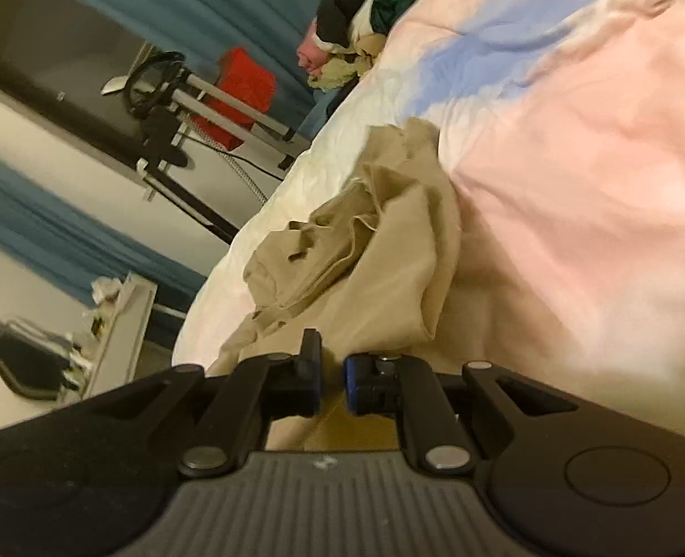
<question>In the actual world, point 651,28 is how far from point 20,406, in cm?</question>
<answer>That's roughly 208.2 centimetres.</answer>
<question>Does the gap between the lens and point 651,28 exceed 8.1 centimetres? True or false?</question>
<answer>true</answer>
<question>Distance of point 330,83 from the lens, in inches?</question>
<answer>Depth: 48.1 inches.</answer>
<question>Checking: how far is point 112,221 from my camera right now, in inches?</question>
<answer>Around 76.6 inches.</answer>
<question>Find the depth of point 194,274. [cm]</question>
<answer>Looks like 220.2 centimetres.</answer>
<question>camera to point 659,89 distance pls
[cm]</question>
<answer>Close to 18.3 centimetres.</answer>
